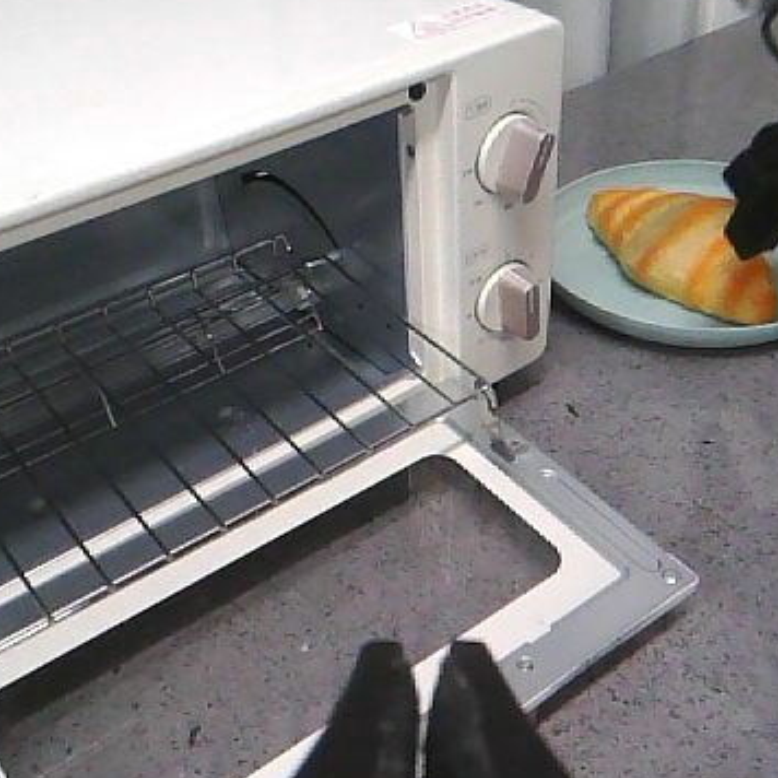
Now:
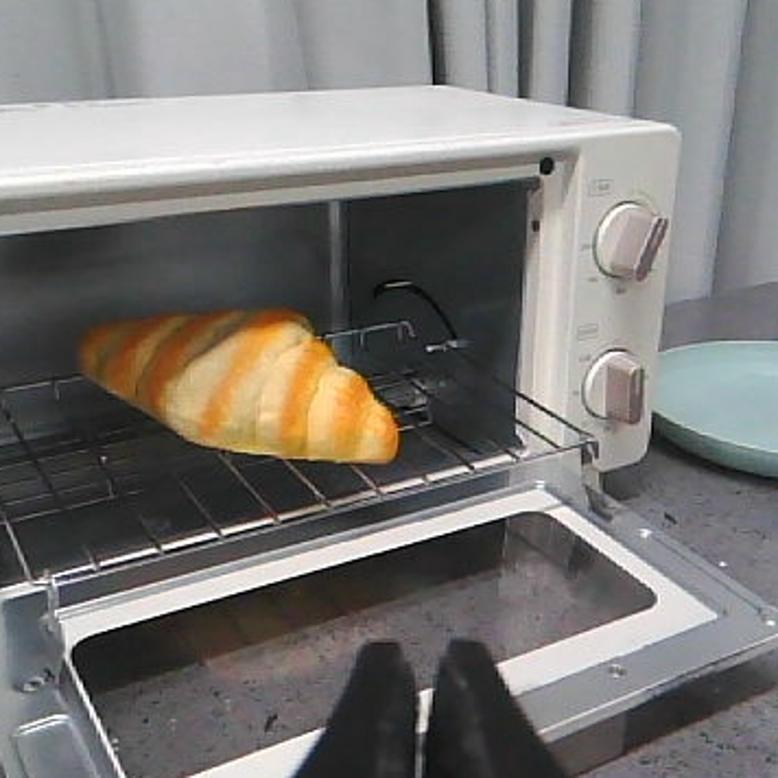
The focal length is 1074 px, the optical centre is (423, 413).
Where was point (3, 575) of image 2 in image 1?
out of view
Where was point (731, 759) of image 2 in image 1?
[636, 717]
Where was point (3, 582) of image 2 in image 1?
out of view
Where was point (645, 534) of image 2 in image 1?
[548, 474]
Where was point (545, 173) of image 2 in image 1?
[416, 99]
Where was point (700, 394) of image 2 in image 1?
[598, 234]
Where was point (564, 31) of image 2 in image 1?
out of view
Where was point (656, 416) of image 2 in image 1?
[555, 290]
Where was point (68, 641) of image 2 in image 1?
out of view
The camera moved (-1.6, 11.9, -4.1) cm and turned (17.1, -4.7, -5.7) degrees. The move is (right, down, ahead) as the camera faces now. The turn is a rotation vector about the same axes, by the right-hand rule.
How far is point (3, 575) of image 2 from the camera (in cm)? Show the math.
In image 1: out of view, so can't triangulate
Estimated depth ≈ 43.1 cm
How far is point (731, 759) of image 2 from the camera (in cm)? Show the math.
In image 1: (636, 717)
Lens distortion: small
With the camera's turn undone = (636, 717) rotated by (-17.1, 4.7, 5.7) degrees = (715, 1149)
Parallax in y = 1149 - 759 = 390 px
Pixels from centre = 1149 - 413 = 736 px
Depth = (focal length × move down - pixels from centre × move ahead) / parallax = (1074 × 11.9 - 736 × (-4.1)) / 390 = (12780.6 - (-3017.6)) / 390 = 15798.2 / 390 = 40.5 cm
